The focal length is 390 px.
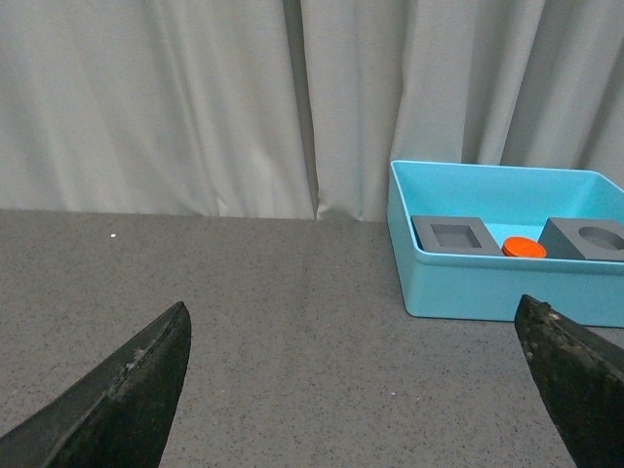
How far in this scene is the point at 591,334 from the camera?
0.081 metres

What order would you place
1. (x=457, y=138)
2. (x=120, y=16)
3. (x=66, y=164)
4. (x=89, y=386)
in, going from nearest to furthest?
(x=89, y=386) → (x=120, y=16) → (x=457, y=138) → (x=66, y=164)

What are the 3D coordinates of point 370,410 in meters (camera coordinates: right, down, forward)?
(0.055, 0.162, 0.367)

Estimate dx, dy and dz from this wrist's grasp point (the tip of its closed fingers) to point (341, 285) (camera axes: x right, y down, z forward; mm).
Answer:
(30, 42, 415)

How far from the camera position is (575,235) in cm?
48.1

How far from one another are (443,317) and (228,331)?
0.835 ft

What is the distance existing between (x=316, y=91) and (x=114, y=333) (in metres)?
0.391

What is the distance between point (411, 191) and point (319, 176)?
0.496 ft

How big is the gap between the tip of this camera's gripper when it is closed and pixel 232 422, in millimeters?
304

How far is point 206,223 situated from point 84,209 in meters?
0.217

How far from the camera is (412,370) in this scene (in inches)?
16.00

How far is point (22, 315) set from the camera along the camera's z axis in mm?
456

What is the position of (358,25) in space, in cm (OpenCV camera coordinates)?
(6.0, -27.5, 49.8)

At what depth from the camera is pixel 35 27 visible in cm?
51.4

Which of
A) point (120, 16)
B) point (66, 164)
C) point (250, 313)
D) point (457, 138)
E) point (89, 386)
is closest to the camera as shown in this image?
point (89, 386)

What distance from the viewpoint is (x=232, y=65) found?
0.528m

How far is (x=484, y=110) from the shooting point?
56.8cm

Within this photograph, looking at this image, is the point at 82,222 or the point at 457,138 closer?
the point at 457,138

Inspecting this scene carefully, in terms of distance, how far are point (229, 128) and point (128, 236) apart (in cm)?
22.9

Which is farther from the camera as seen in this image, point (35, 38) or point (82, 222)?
point (82, 222)

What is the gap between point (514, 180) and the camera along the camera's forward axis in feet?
1.989

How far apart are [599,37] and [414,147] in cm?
26.8

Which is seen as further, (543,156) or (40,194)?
(40,194)

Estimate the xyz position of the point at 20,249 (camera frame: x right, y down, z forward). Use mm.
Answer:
(-425, 14, 564)

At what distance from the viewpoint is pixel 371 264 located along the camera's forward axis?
0.556 meters

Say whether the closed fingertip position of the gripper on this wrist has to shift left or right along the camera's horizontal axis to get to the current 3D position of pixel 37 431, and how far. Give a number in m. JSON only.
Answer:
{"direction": "left", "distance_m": 0.053}

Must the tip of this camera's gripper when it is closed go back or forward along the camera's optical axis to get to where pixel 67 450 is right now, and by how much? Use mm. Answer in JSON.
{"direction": "back", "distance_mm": 45}
